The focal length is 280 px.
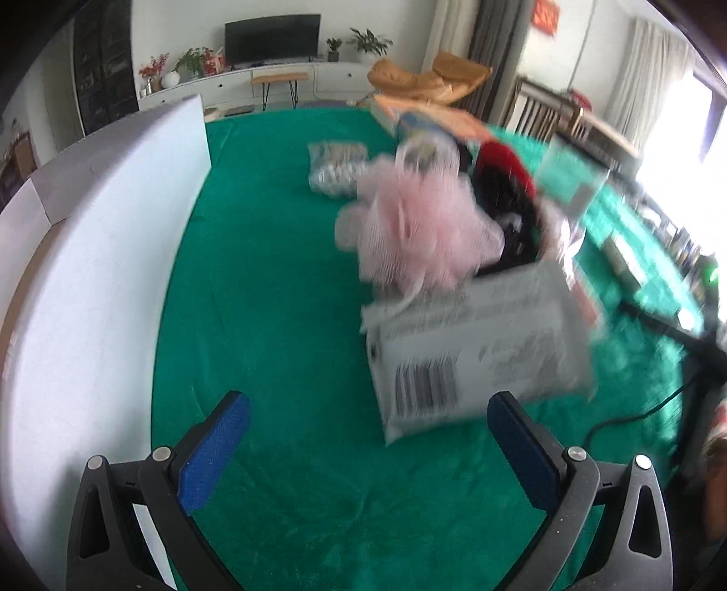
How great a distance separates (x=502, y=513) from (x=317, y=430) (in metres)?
0.12

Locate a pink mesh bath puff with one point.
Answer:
[418,223]

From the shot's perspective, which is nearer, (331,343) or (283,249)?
(331,343)

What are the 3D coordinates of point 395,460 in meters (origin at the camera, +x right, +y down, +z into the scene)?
(0.014, 0.079, 0.134)

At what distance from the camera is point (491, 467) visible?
0.13 m

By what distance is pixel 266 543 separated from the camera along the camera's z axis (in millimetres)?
98

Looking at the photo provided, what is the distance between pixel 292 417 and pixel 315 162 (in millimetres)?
264

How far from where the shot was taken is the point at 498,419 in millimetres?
94

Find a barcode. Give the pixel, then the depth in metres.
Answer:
(426, 386), 0.140 metres

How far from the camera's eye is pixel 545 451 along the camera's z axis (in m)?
0.06

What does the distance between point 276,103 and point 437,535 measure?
2874mm

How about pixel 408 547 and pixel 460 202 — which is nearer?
pixel 408 547

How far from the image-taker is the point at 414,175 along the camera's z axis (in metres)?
0.15

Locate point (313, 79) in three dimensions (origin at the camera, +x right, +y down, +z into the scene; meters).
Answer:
(-0.508, -2.148, 1.913)

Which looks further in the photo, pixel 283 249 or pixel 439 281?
pixel 283 249

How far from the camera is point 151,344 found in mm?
149

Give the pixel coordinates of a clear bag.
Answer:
(336, 168)

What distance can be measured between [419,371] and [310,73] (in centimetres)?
285.6

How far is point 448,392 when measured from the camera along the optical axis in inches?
5.32

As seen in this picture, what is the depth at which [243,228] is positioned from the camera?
0.22 meters

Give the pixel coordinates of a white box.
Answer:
(91,255)
